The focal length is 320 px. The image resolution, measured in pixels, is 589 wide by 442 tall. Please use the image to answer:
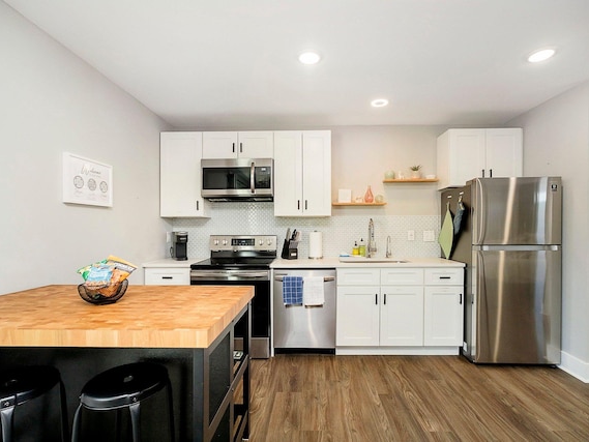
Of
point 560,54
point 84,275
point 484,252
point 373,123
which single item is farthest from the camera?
point 373,123

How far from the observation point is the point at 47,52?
1.88m

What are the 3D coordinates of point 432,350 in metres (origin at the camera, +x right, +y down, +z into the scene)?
(1.37, 1.30, 3.25)

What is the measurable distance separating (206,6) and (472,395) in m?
3.17

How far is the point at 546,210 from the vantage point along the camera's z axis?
2.92m

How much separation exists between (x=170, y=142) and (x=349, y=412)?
10.1ft

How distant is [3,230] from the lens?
1.58 metres

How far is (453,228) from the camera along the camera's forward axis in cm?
336

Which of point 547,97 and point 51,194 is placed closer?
point 51,194

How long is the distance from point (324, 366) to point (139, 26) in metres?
2.97

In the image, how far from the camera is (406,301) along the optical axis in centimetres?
319

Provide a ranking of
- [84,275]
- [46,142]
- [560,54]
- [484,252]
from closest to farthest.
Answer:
1. [84,275]
2. [46,142]
3. [560,54]
4. [484,252]

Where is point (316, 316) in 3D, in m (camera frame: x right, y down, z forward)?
(0.21, 0.94, 3.15)

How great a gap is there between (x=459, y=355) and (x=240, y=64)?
11.0 ft

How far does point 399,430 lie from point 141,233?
2669 millimetres

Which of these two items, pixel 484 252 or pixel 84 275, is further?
pixel 484 252

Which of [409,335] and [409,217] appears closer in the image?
[409,335]

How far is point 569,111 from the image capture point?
9.40ft

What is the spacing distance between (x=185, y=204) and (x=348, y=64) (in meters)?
2.19

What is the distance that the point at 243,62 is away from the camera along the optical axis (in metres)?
2.31

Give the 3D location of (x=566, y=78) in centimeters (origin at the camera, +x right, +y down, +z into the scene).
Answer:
(218, -115, 265)

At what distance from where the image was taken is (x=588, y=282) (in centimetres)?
271

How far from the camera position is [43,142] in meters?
1.85
